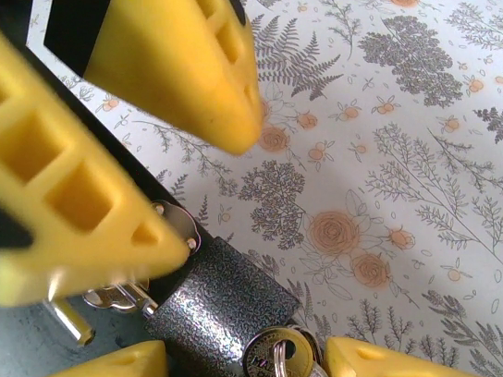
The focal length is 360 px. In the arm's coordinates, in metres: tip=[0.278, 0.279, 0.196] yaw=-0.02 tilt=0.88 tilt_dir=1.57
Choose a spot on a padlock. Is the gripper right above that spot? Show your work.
Padlock: at (213, 307)
Where the gripper would land: (246, 357)
Offset right in the picture ≈ -0.009 m
Offset up in the picture ≈ 0.013 m
Picture right, in the arm's axes = (cos(yaw), sin(yaw)) = (cos(-0.02), sin(-0.02)) = (1.000, -0.020)
Picture up, in the arm's axes = (-sin(yaw), cos(yaw)) = (0.020, 1.000)
Move = offset right × picture right + offset up × picture up = -0.009 × (1.000, -0.020) + 0.013 × (0.020, 1.000) = (-0.009, 0.013) m
New position = tip + move = (0.278, 0.279) + (-0.009, 0.013) = (0.269, 0.292) m
Length of the move = √((-0.009)² + 0.013²) = 0.016 m
Lined up (within 0.02 m)? 0.016 < 0.02, so yes
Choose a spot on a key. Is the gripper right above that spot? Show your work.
Key: at (269, 356)
Where the gripper would land: (246, 357)
Offset right in the picture ≈ 0.006 m
Offset up in the picture ≈ 0.000 m
Picture right, in the arm's axes = (cos(yaw), sin(yaw)) = (cos(-0.02), sin(-0.02)) = (1.000, -0.020)
Picture up, in the arm's axes = (-sin(yaw), cos(yaw)) = (0.020, 1.000)
Move = offset right × picture right + offset up × picture up = 0.006 × (1.000, -0.020) + 0.000 × (0.020, 1.000) = (0.006, 0.000) m
New position = tip + move = (0.278, 0.279) + (0.006, 0.000) = (0.284, 0.279) m
Length of the move = √(0.006² + 0.000²) = 0.006 m
Lined up (within 0.02 m)? 0.006 < 0.02, so yes
